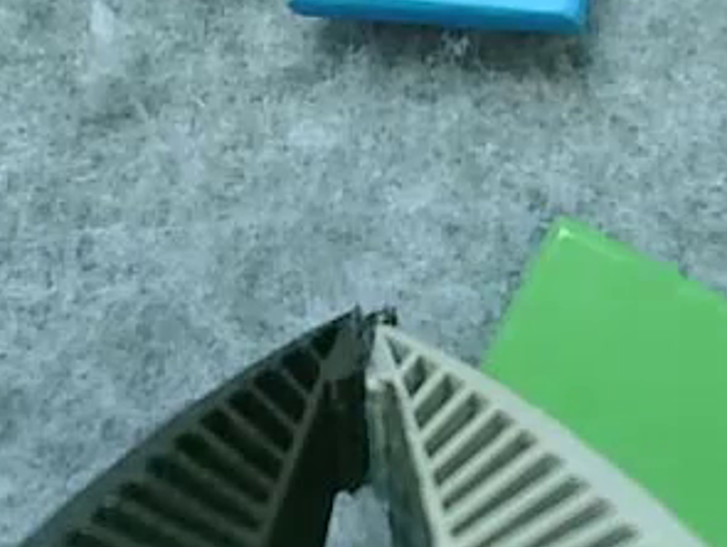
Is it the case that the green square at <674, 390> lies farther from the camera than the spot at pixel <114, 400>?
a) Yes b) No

b) No

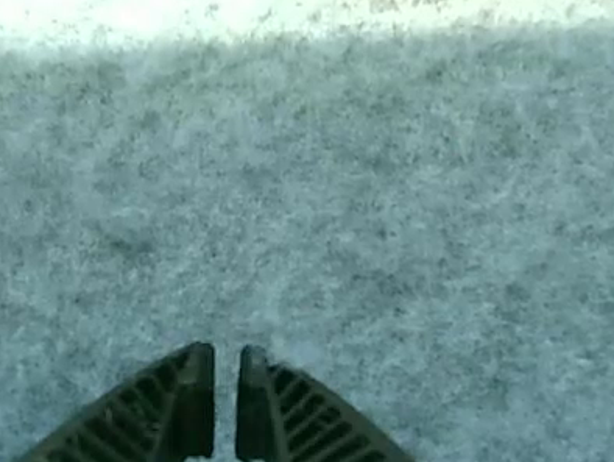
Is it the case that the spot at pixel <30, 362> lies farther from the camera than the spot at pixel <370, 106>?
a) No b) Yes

a) No

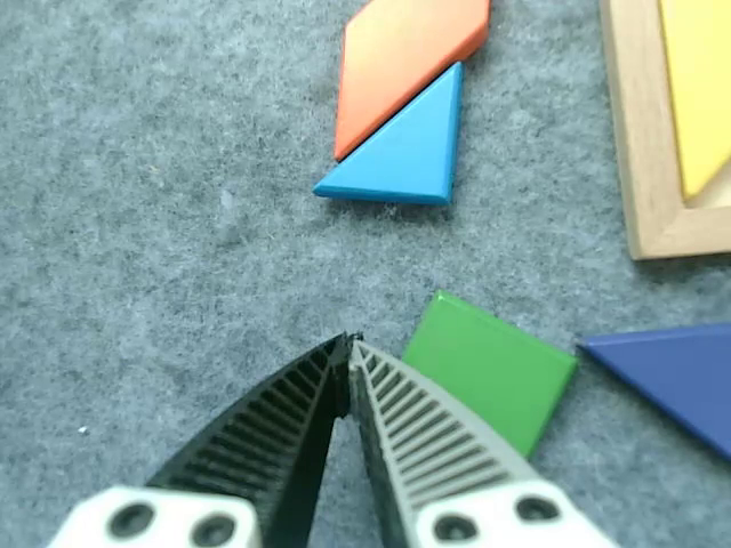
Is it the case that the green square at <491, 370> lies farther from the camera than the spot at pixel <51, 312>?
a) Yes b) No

b) No

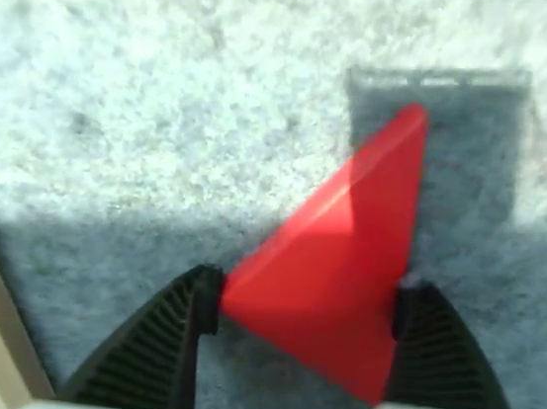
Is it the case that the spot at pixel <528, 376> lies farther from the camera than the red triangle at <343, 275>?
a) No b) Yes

b) Yes

